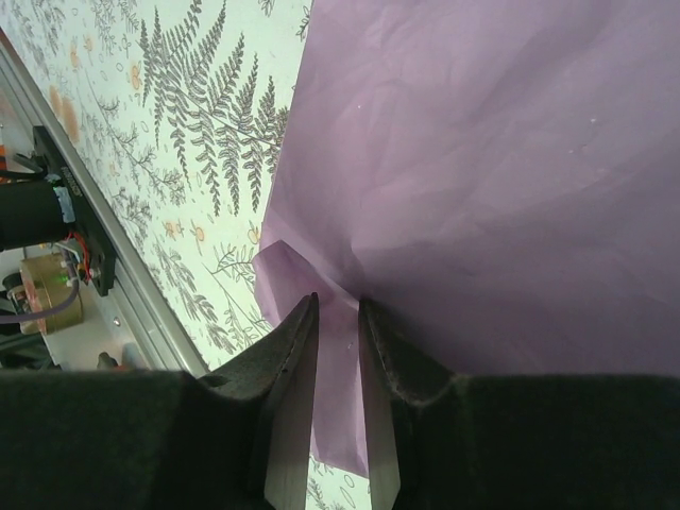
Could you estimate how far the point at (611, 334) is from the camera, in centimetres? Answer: 10.5 cm
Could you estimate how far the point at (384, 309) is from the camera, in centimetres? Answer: 15.5 cm
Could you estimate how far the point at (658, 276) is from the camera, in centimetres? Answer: 9.4 cm
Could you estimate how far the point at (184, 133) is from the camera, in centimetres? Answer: 23.1 cm
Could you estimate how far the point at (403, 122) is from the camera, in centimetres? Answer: 13.1 cm
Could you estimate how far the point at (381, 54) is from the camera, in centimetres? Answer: 13.1 cm
